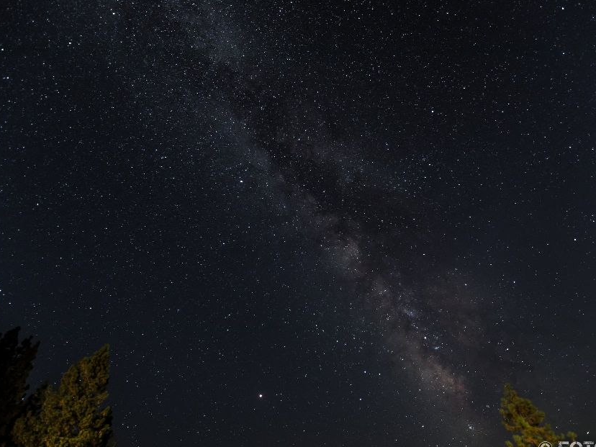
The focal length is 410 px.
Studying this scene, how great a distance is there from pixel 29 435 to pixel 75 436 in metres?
1.27

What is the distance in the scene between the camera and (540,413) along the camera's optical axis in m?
12.7

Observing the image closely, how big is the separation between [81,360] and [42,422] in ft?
6.60

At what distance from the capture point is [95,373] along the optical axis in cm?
1408

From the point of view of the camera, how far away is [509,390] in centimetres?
1329

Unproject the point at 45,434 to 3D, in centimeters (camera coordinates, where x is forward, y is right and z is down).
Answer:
(1284, -762, 641)

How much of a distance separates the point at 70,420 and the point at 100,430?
36.6 inches

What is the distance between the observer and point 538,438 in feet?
40.6

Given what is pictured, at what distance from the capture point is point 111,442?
13.7 m

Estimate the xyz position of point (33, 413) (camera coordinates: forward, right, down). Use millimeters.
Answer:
(13209, -8212, 5937)

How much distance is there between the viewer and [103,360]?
47.5 feet

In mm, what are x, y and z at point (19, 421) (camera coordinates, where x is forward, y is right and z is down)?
(12785, -8349, 5977)

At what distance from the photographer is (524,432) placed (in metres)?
12.6

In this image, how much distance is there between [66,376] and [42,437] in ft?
5.89

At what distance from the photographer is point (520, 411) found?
12853mm

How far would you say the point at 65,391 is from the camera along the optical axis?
13.6 metres
